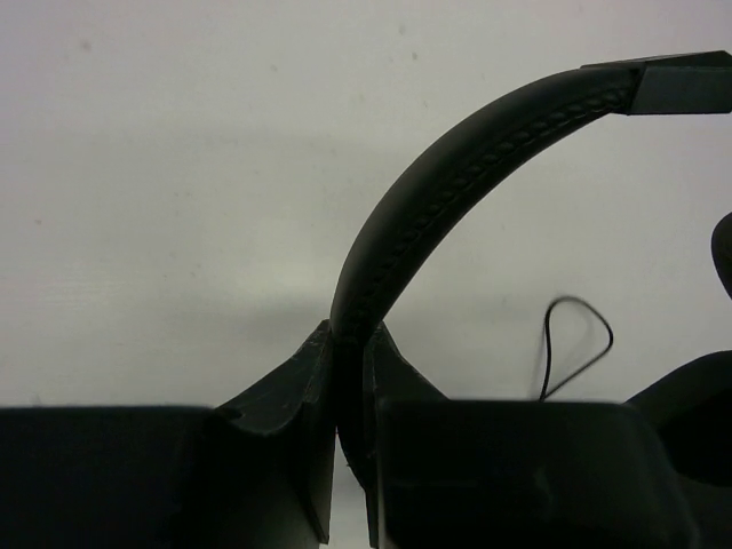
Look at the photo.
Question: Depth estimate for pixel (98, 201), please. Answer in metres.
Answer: Maybe 0.301 m.

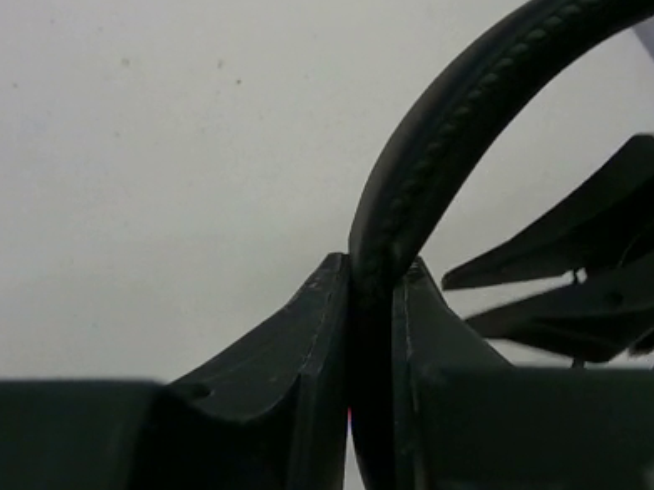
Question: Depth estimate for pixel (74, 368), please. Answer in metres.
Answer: Maybe 0.524 m.

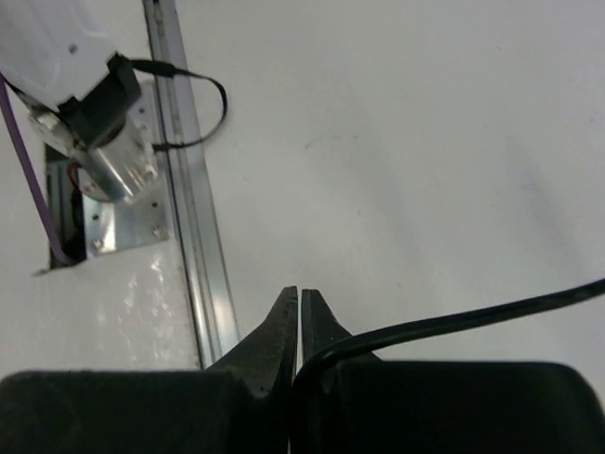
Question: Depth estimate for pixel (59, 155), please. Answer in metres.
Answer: Maybe 0.460 m.

